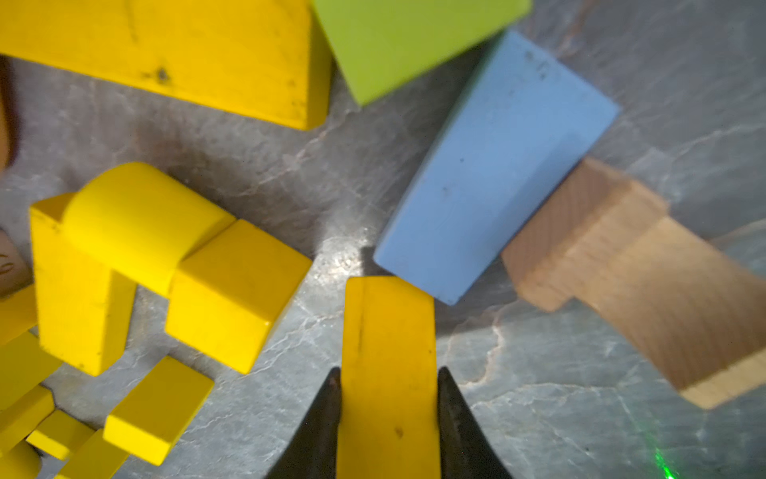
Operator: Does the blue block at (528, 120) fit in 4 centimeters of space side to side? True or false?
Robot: True.
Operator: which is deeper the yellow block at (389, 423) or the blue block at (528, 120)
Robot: The yellow block.
